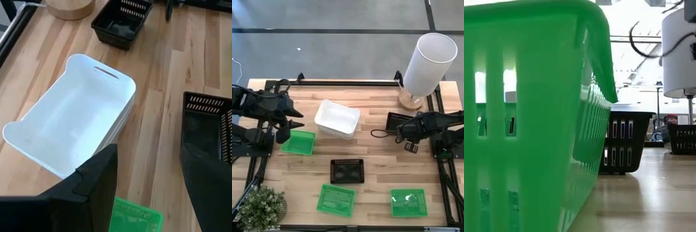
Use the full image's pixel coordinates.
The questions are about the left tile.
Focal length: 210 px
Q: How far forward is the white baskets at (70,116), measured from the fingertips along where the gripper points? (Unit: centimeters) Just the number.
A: 30.5
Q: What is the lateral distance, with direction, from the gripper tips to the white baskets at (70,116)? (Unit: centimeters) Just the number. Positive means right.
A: -13.9
